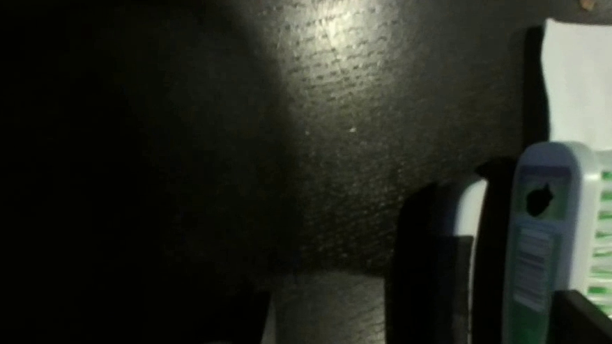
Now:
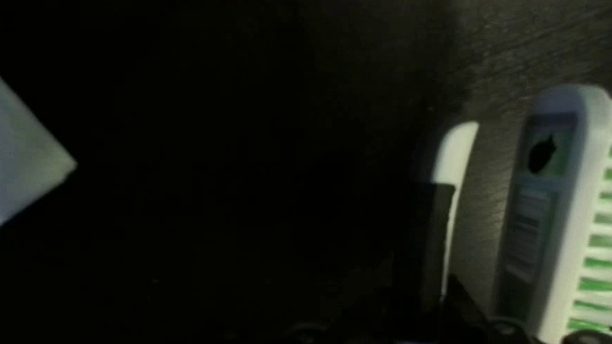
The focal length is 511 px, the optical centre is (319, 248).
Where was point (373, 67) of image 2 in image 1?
[281, 212]
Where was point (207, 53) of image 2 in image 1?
[71, 189]
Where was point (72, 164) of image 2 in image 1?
out of view
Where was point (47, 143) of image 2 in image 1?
out of view
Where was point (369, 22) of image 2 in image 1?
[276, 163]
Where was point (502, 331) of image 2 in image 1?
on the gripper
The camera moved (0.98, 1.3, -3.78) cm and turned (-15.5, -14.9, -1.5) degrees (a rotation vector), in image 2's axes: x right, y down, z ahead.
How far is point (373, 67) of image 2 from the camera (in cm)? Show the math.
In image 1: (281, 212)
Lens distortion: small
With the camera's turn undone = (281, 212) rotated by (15.5, 14.9, 1.5) degrees = (421, 65)
Disparity in x = 421 - 373 = 48 px
Pixels from centre = 421 - 319 = 102 px
Depth = (focal length * move right - pixels from centre * move ahead) / disparity = (511 * 0.98 - 102 * (-3.78)) / 48 = (500.78 - (-385.56)) / 48 = 886.34 / 48 = 18.5 cm
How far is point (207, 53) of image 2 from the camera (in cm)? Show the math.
In image 1: (71, 189)
Lens distortion: small
With the camera's turn undone = (71, 189) rotated by (15.5, 14.9, 1.5) degrees = (213, 47)
Disparity in x = 213 - 207 = 6 px, too small to triangulate
Depth ≈ 17.6 cm
